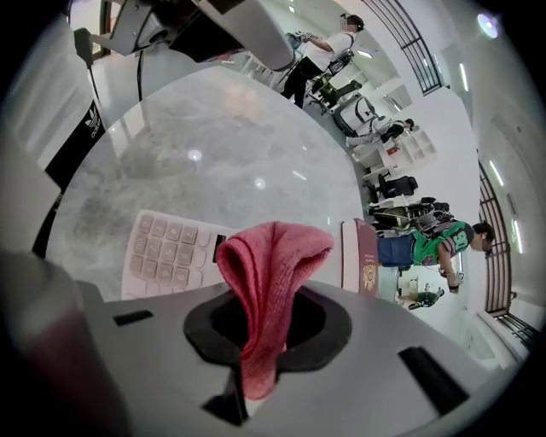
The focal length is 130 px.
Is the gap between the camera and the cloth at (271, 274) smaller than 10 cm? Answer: yep
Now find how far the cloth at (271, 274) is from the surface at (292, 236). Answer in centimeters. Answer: The estimated distance from the cloth at (271, 274) to the surface at (292, 236) is 3.7 cm.
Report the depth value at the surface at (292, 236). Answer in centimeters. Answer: Seen from the camera, the surface at (292, 236) lies at a depth of 10.0 cm.
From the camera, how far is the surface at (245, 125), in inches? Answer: From where the picture was taken, the surface at (245, 125) is about 9.1 in away.
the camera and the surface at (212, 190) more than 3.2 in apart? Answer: yep
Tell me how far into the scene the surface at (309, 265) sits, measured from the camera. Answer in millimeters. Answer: The range from the camera to the surface at (309, 265) is 81 mm.
